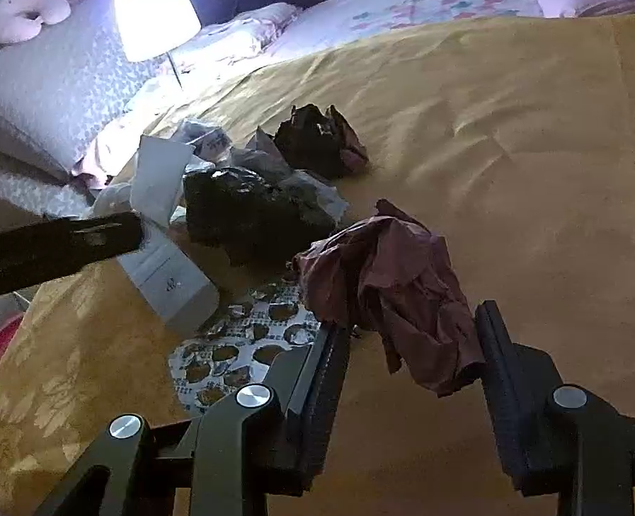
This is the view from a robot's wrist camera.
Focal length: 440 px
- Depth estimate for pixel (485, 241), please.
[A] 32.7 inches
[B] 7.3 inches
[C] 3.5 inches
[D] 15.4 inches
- [B] 7.3 inches
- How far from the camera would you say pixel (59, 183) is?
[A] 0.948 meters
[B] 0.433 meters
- [A] 0.948 meters
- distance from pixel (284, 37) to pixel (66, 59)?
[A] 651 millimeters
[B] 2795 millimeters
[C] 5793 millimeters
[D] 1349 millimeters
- [A] 651 millimeters
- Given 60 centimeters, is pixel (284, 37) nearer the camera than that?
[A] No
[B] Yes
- [A] No
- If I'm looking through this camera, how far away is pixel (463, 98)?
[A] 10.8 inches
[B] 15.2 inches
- [A] 10.8 inches
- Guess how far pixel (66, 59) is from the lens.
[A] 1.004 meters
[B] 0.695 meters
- [A] 1.004 meters
